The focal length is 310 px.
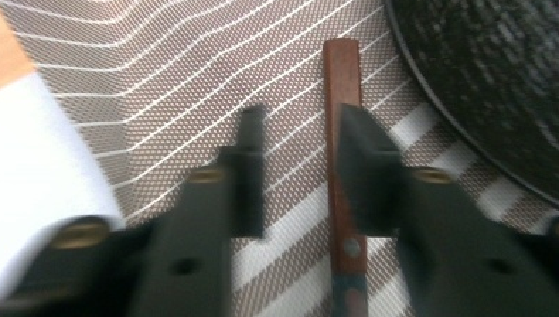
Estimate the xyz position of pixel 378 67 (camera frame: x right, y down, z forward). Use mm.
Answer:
(46, -43, 143)

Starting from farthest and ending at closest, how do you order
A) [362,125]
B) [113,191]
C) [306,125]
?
[306,125] > [113,191] > [362,125]

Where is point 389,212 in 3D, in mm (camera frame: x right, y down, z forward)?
(29, 14, 81)

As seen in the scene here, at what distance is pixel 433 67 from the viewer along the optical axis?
0.406 feet

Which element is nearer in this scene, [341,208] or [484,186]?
[341,208]

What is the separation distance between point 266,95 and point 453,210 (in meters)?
0.093

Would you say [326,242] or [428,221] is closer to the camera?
[428,221]

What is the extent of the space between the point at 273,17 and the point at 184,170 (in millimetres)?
86

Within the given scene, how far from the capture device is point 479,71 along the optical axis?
0.129m

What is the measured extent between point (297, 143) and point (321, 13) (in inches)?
2.76

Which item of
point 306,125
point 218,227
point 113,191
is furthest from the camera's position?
point 306,125

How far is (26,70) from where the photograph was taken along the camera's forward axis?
0.147 meters

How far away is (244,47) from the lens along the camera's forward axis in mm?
145

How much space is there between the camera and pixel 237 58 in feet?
0.468

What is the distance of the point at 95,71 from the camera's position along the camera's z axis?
13.2 centimetres

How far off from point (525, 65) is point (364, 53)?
69 millimetres

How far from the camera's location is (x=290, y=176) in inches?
5.02

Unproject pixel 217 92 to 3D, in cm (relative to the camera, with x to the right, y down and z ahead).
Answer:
(-2.8, -2.9, 13.8)

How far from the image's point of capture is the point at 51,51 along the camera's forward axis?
11.9cm

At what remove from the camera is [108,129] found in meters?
0.124

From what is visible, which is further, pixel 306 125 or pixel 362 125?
pixel 306 125

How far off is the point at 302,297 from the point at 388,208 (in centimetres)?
5.5

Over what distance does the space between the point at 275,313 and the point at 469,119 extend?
101mm
